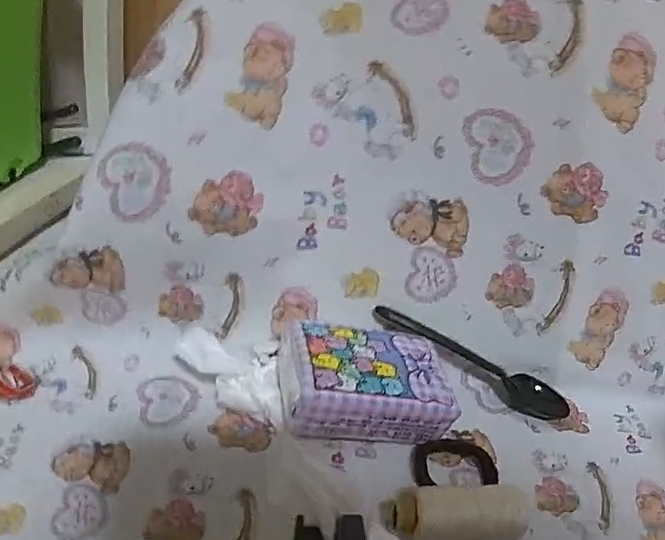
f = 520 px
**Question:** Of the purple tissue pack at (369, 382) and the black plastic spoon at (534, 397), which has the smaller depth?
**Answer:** the purple tissue pack

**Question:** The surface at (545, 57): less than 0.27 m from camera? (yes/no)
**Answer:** yes

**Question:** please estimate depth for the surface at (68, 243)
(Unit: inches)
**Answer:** 8.4 in

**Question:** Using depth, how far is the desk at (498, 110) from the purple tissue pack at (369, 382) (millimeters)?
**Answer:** 138 mm

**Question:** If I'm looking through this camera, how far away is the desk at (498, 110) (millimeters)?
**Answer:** 222 mm

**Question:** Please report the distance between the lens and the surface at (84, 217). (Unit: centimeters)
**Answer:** 21.3 cm

